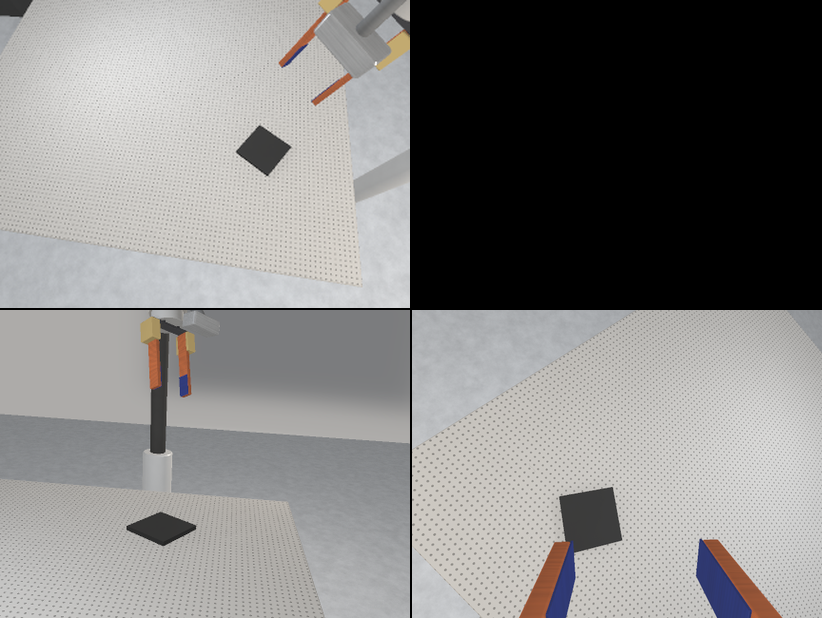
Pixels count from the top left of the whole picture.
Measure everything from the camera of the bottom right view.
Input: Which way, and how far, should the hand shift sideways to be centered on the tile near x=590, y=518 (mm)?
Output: 52 mm to the left.
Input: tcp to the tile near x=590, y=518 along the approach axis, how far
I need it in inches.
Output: 9.0 in.
